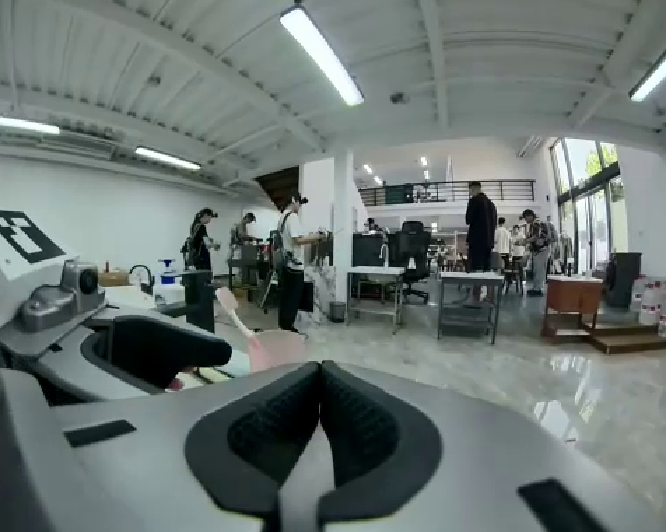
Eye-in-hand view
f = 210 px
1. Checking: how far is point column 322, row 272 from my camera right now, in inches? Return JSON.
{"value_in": 123.3}
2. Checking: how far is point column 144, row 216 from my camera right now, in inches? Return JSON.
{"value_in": 144.4}
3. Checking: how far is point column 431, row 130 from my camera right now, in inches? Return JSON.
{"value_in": 107.8}
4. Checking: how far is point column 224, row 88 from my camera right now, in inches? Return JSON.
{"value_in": 76.7}
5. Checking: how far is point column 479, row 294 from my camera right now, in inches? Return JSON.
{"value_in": 102.6}
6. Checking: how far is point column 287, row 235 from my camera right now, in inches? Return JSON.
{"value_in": 87.5}
